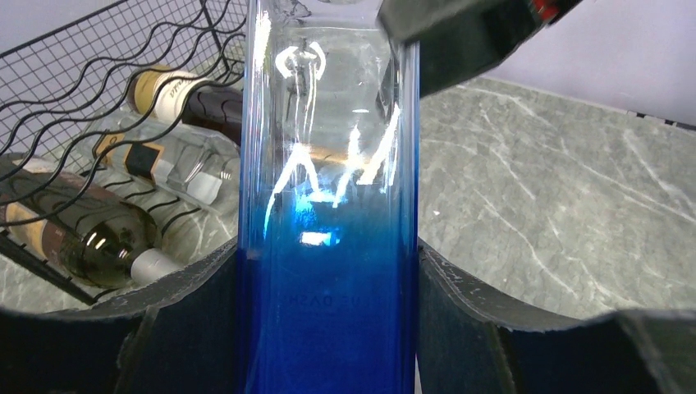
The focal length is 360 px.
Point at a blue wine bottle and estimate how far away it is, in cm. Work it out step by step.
Pixel: (327, 262)
Opposite edges: (241, 196), (416, 198)
Size in the image = √((416 − 241)² + (198 − 196)²) = 175 px
True size ≈ 5.7 cm
Depth = focal length × true size ÷ size in the image = 360 × 5.7 ÷ 175 = 11.7 cm
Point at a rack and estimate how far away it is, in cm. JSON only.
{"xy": [68, 71], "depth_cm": 47.3}
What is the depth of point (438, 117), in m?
0.45
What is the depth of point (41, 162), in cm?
34.1
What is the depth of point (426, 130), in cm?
43.5
